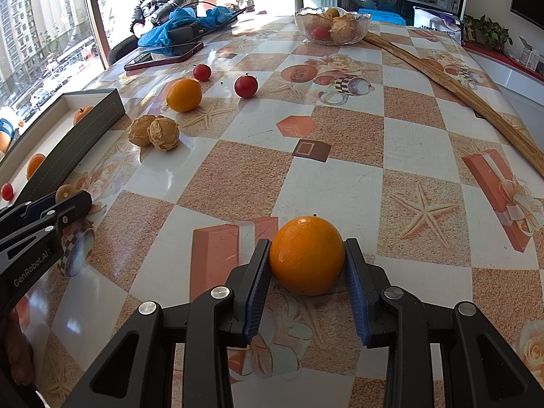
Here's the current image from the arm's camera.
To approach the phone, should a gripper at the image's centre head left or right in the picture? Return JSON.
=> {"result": "left"}
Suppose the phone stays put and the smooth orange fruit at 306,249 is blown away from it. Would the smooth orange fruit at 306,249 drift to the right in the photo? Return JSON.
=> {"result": "yes"}
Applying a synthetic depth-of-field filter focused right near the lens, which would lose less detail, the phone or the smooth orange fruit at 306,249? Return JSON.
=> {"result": "the smooth orange fruit"}
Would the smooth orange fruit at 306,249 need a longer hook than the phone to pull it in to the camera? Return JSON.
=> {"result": "no"}
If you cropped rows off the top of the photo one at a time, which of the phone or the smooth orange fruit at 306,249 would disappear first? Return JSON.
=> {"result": "the phone"}
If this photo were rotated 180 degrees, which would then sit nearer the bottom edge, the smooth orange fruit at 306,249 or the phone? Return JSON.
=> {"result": "the phone"}
